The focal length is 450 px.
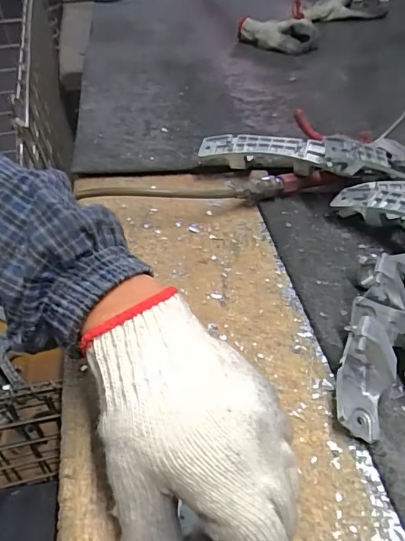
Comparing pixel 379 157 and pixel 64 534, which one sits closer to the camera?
pixel 64 534

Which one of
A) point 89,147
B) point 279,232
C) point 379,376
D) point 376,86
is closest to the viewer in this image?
point 379,376

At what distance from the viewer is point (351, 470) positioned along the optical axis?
0.289 m

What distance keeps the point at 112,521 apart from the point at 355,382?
0.180 m

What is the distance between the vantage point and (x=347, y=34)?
36.03 inches

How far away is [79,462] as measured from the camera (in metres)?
0.290

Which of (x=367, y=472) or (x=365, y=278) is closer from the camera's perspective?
(x=367, y=472)

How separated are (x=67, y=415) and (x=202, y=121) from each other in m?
0.456

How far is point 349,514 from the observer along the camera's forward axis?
270mm

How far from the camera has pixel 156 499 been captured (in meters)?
0.222

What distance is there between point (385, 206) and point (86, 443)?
0.334 meters

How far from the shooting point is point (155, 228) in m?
0.467

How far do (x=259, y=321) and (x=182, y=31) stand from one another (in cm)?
88.5

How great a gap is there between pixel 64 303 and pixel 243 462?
12.4 cm

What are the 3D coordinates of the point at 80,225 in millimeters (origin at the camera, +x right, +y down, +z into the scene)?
(-68, -25, 251)

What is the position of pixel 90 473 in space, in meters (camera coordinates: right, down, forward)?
(-0.070, 0.127, 0.285)

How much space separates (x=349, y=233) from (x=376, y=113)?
340mm

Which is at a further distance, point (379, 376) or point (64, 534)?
point (379, 376)

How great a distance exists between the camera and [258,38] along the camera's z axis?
2.909 feet

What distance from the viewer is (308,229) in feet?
1.527

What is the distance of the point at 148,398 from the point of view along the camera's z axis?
22.0 cm

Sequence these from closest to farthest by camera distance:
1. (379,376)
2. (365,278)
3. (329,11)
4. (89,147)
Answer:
(379,376) < (365,278) < (89,147) < (329,11)

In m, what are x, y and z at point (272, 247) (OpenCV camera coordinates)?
(0.069, -0.023, 0.449)
